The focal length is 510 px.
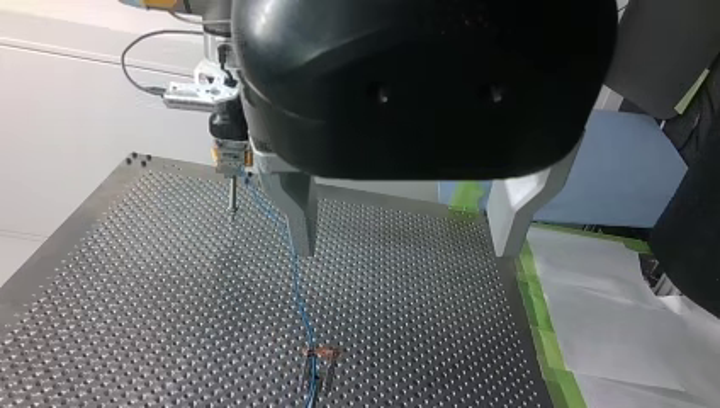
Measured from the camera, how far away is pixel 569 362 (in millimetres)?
796

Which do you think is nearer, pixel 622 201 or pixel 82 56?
pixel 622 201

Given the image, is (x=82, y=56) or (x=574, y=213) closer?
(x=574, y=213)

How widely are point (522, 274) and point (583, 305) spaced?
0.12m

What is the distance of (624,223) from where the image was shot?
1.16 m

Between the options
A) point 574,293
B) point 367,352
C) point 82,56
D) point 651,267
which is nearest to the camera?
point 367,352

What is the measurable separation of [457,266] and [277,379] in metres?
0.42

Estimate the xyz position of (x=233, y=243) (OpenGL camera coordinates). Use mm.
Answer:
(-231, -42, -899)

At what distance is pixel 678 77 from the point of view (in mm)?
1356

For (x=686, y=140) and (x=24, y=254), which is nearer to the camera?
(x=686, y=140)

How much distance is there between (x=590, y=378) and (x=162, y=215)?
763mm

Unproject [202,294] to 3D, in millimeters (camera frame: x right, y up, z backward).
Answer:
(-246, -113, -781)

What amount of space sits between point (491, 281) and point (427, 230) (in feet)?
0.58

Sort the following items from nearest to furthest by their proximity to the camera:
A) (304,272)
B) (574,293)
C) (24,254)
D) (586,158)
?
(304,272), (574,293), (586,158), (24,254)

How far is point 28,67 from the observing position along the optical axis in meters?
1.48

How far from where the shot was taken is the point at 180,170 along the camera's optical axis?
1078mm

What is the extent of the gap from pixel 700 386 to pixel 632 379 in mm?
120

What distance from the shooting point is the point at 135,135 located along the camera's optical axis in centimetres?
158.9

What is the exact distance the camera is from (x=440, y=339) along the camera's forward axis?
2.585ft

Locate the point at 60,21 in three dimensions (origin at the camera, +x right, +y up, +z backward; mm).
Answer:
(-958, 623, -1620)

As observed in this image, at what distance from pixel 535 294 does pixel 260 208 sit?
1.774 feet

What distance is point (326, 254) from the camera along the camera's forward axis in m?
0.92

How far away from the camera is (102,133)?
62.50 inches
